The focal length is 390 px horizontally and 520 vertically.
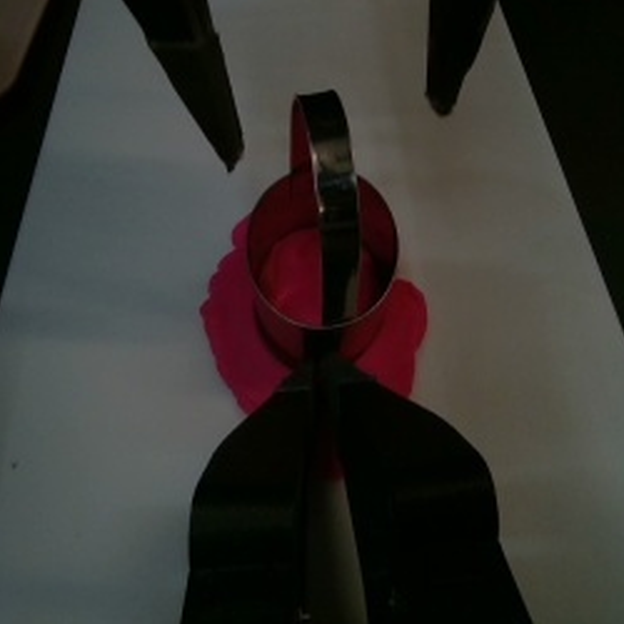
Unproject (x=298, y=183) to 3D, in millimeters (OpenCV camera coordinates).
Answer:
(-5, -36, 147)

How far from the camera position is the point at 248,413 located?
0.480 feet

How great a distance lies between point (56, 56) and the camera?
0.751 ft

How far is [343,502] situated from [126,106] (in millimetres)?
191

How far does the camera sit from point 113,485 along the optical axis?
0.142 m

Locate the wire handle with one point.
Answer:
(325, 143)

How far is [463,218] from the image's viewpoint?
18.9 centimetres

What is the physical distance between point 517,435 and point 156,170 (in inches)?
7.42

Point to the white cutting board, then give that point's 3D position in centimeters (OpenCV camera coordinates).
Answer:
(527,293), at (9.8, -0.6, 17.5)

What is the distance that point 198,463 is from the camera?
146mm

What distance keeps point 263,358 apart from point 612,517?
0.138m

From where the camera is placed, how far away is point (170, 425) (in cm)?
15.0

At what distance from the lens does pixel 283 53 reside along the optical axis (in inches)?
9.00

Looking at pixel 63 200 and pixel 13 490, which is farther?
pixel 63 200

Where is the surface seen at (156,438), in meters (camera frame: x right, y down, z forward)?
(-0.060, 0.036, 0.148)

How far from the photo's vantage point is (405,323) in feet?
0.509

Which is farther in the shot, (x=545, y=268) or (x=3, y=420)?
(x=545, y=268)

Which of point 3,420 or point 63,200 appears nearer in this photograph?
point 3,420

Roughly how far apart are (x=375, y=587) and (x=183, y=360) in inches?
3.92
